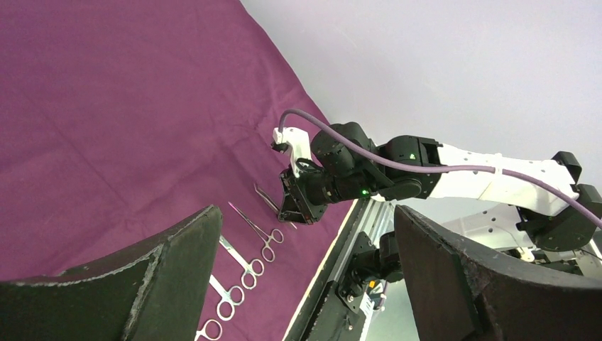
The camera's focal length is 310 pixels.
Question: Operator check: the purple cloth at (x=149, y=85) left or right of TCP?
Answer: Left.

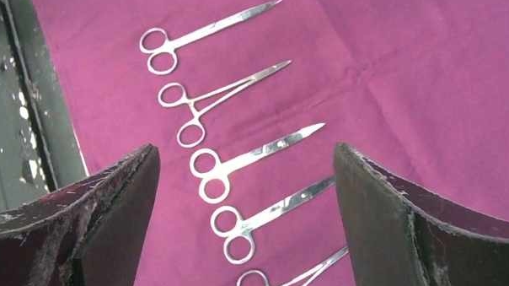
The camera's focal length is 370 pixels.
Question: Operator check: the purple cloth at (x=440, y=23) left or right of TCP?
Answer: Right.

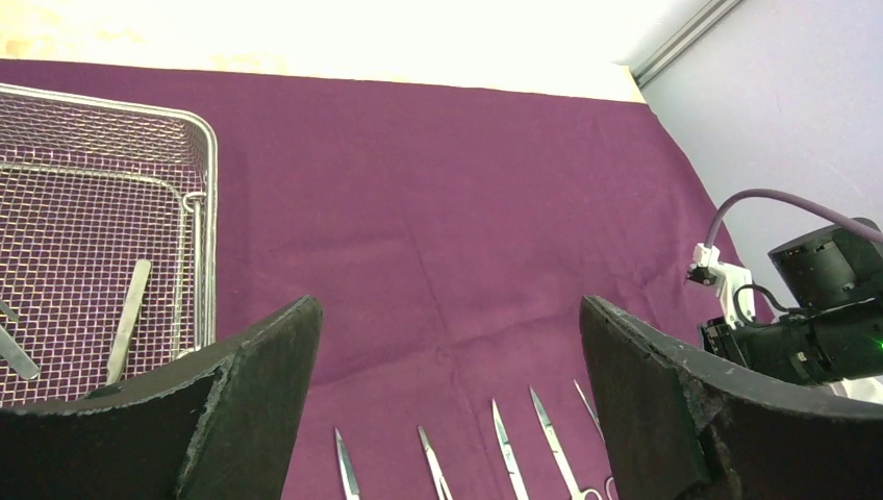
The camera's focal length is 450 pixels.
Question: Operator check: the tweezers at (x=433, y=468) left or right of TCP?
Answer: Left.

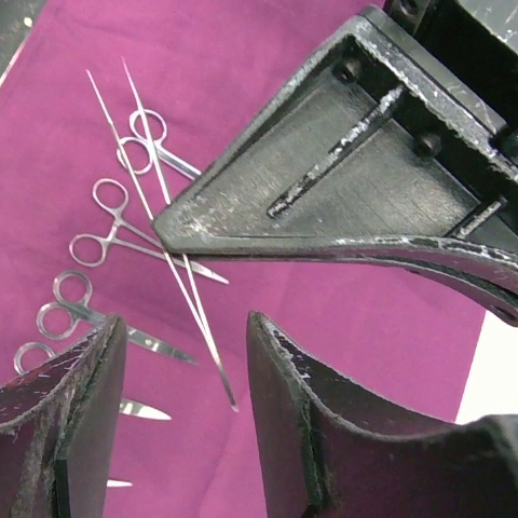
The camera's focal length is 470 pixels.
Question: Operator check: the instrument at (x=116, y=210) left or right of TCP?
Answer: Left.

